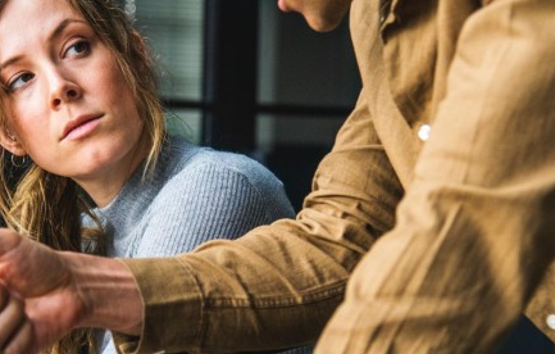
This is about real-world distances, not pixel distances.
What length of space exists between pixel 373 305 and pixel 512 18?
8.3 inches

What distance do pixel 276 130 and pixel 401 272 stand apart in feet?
9.70

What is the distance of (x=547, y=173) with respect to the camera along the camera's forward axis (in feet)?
2.71

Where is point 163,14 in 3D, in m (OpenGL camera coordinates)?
(-0.34, 0.49, -3.69)

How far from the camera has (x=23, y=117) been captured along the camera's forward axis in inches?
68.6

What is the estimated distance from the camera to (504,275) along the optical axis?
2.70 ft

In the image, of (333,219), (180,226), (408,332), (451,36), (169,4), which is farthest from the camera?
(169,4)

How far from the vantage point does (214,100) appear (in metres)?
3.69

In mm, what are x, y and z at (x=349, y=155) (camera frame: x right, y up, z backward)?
(77, 23, -1342)

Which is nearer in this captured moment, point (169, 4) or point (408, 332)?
point (408, 332)

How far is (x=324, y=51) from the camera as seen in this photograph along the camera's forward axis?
384 centimetres

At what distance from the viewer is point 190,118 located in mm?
3668

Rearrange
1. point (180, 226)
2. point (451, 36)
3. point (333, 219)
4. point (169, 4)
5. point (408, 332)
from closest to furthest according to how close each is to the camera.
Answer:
1. point (408, 332)
2. point (451, 36)
3. point (333, 219)
4. point (180, 226)
5. point (169, 4)

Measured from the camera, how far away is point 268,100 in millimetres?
3758

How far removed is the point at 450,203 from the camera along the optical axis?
2.69 feet

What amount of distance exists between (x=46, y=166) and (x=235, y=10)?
201cm

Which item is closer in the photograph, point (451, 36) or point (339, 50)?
point (451, 36)

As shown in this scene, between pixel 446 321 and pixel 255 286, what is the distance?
1.22ft

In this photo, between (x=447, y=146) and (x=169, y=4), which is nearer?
(x=447, y=146)

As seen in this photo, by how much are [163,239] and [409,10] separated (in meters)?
0.60

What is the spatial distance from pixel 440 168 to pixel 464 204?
0.10ft

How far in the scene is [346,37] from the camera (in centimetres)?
385

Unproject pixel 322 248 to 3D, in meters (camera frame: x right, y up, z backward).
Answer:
(0.05, -0.07, -1.26)
